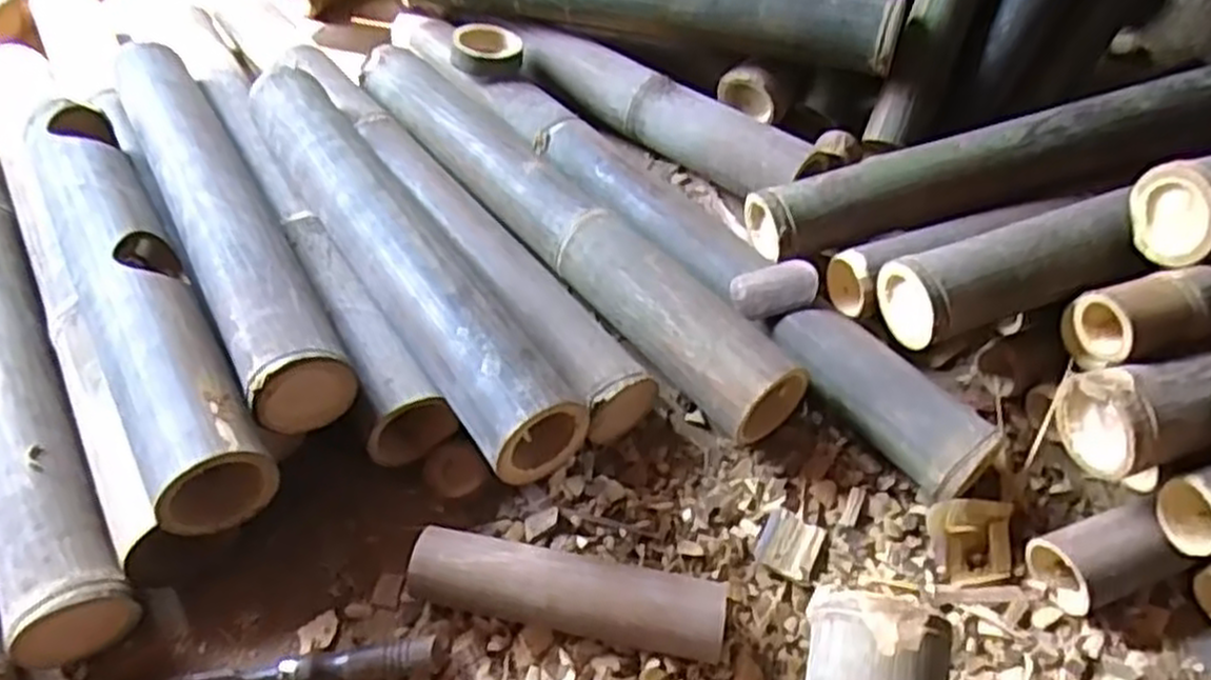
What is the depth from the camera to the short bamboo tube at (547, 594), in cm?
59.0
